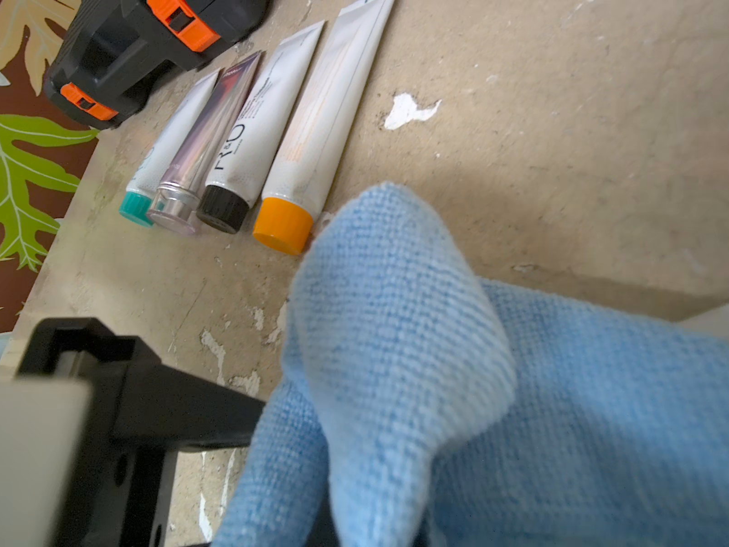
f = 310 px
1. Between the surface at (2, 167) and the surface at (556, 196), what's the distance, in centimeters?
roughly 70.5cm
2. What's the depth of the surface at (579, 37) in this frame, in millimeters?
roughly 127mm
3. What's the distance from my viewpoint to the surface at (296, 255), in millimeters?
roughly 180mm
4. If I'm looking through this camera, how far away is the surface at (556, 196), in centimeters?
roughly 11.6cm
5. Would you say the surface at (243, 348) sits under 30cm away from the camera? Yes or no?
yes
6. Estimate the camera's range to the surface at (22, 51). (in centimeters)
roughly 44.1cm
